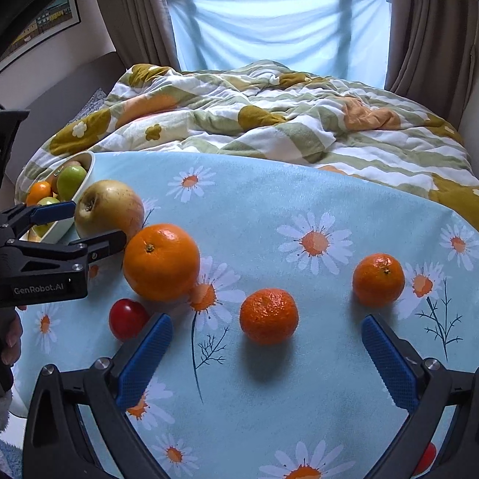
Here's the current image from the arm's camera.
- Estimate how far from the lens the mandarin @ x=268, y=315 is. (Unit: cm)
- 12 centimeters
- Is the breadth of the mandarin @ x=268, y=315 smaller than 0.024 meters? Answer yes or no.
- No
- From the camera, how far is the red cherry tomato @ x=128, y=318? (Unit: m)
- 0.13 meters
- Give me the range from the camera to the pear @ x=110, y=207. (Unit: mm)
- 153 millimeters
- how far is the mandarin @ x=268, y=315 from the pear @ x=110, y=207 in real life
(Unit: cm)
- 15 centimeters
